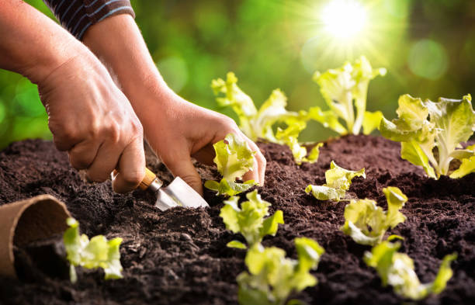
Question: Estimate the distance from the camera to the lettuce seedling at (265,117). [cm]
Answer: 75.7 centimeters

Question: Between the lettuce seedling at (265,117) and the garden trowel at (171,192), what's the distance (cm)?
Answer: 27.4 centimeters

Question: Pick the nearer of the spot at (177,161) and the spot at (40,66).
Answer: The spot at (40,66)

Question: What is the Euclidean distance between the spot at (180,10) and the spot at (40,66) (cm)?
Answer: 60.0 centimeters

